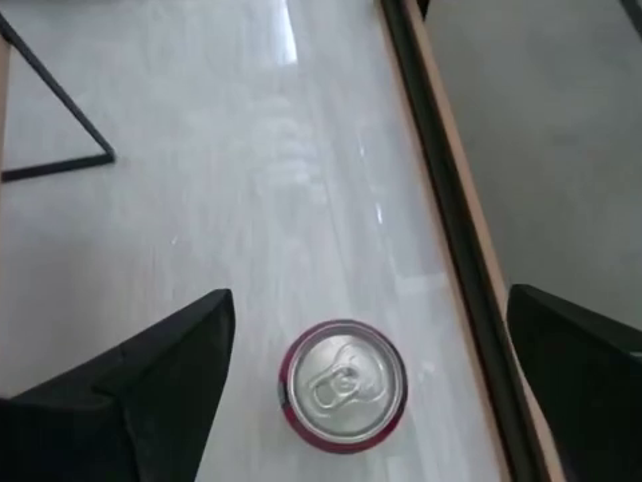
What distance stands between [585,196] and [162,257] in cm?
130.3

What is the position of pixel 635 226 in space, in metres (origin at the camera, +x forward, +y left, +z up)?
(1.235, -0.915, 0.041)

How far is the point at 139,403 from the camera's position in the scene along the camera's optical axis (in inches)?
2.43

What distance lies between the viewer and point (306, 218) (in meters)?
0.371

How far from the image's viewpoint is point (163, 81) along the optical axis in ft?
1.409

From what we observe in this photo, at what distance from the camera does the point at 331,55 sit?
17.32 inches

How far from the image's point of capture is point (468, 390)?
31.8cm

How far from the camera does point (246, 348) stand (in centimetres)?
33.1

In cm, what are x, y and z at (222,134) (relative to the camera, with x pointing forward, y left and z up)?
(40.5, 9.1, 9.9)

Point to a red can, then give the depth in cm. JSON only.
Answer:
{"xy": [344, 382], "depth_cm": 20.6}

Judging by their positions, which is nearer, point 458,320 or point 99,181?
point 458,320

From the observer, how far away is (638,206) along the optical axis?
126.0cm

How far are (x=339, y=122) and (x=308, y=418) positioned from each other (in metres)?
0.285

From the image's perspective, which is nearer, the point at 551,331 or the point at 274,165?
the point at 551,331

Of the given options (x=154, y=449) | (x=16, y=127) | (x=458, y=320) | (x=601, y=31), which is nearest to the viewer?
(x=154, y=449)

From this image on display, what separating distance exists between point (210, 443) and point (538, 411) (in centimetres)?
23.1

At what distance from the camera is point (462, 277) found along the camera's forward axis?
34.2cm

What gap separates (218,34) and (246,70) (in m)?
0.058
